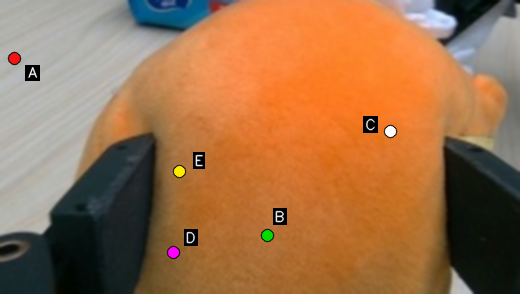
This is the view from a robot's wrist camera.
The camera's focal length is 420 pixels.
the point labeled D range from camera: 7.8 centimeters.
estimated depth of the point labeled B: 7.3 centimeters.
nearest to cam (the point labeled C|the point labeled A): The point labeled C.
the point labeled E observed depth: 8.1 centimeters.
